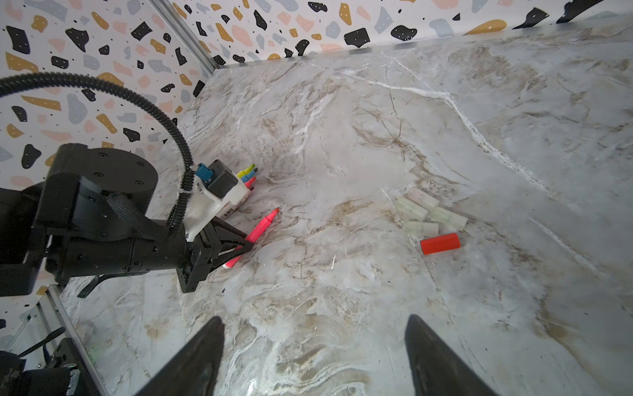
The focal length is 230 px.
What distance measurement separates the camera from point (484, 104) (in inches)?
12.58

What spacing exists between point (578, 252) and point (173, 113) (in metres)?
0.92

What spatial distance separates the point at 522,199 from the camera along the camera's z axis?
0.25m

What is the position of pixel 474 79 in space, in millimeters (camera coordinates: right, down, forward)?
(236, -165, 343)

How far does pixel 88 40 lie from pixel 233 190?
2.045 ft

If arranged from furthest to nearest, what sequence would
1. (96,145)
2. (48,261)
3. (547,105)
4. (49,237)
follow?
(96,145)
(547,105)
(48,261)
(49,237)

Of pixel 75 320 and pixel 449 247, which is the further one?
pixel 75 320

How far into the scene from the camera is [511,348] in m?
0.21

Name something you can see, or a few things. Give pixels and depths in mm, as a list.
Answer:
- stubby red plastic cap [440, 243]: 256 mm

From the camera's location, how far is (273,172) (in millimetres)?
426

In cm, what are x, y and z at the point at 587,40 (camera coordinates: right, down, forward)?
(35.5, -19.3, 30.2)

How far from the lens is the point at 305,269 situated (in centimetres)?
31.9

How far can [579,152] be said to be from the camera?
25.2 centimetres

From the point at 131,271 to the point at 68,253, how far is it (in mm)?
56

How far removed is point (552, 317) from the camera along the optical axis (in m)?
0.21

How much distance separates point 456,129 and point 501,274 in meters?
0.18

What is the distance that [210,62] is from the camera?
2.492ft
